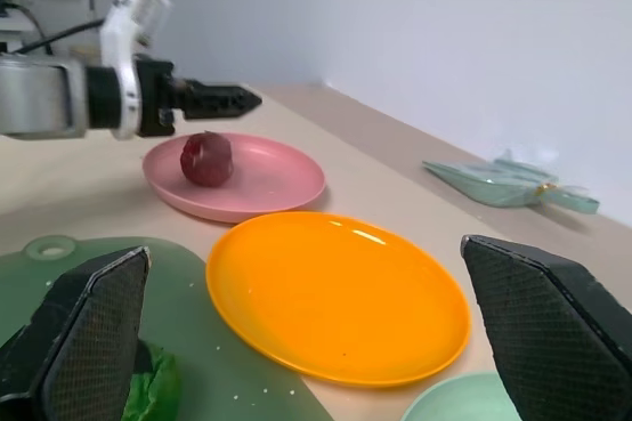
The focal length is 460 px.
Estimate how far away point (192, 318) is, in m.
0.309
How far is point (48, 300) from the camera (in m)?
0.071
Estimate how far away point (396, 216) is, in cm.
48.8
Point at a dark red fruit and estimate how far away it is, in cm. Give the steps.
Position in the image: (207, 159)
Edge pixels: (207, 132), (207, 187)
Span in the image = 187 − 132 = 55 px
Actual span ≈ 5.5 cm
Depth = focal length × actual span / span in the image = 460 × 5.5 / 55 = 46.0 cm
